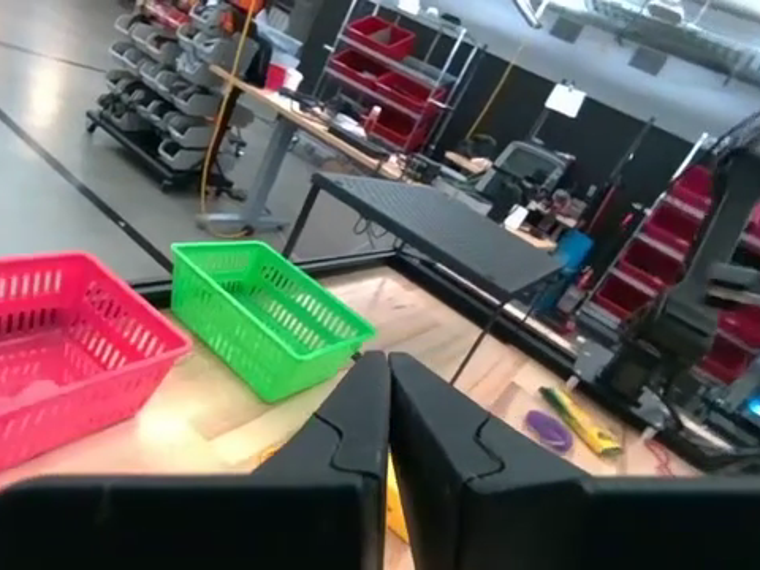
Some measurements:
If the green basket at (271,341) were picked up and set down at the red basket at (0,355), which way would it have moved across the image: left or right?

Left.

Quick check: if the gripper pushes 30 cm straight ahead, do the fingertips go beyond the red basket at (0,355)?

Yes.

